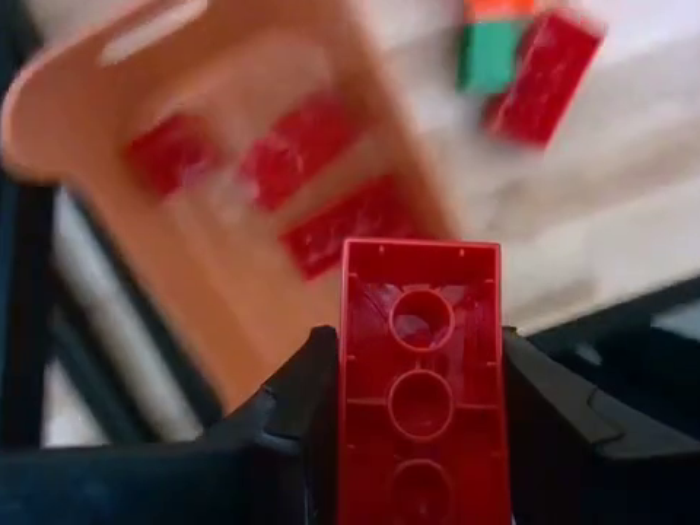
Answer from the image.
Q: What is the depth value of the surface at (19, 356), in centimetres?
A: Roughly 16.6 cm.
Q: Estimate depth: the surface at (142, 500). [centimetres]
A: Somewhere near 3.7 cm.
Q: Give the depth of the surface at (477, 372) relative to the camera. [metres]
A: 0.090 m, roughly.
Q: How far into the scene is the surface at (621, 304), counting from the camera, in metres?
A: Somewhere near 0.291 m.
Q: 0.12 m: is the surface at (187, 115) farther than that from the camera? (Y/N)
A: Y
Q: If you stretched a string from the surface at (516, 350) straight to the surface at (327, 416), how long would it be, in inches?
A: 1.6 in
